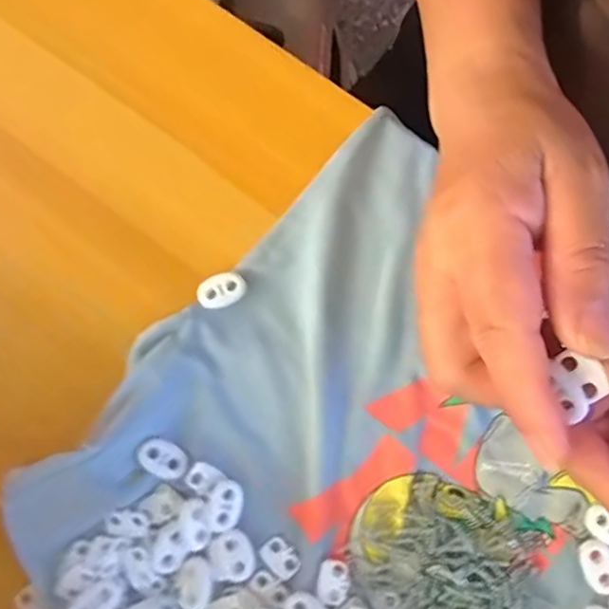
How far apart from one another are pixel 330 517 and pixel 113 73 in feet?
0.825

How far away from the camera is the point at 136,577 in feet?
0.842

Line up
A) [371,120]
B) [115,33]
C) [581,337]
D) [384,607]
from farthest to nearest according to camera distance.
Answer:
[115,33], [371,120], [384,607], [581,337]

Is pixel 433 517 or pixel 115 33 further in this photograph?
pixel 115 33

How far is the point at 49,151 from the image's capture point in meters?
0.305

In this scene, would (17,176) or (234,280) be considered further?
(17,176)

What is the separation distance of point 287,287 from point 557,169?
0.457ft

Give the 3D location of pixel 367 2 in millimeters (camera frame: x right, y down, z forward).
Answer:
(105, -486, 888)

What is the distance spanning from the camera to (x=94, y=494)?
26.1cm

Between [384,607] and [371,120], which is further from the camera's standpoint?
[371,120]

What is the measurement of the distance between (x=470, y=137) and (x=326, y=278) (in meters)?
0.108

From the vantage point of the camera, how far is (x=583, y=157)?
0.562 feet

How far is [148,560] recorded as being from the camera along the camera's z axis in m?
0.257

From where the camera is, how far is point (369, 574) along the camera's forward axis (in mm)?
250

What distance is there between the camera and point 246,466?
0.863 feet

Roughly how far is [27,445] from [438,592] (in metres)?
0.212

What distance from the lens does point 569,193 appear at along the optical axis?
16.7 cm

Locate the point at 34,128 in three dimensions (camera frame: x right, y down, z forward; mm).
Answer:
(-139, -92, 307)

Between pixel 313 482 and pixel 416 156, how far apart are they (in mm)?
166

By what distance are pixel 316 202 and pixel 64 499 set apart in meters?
0.177

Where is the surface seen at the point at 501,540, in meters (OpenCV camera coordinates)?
(0.089, 0.106, 0.244)

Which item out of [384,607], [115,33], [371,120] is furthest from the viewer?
[115,33]

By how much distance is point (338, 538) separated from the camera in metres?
0.255
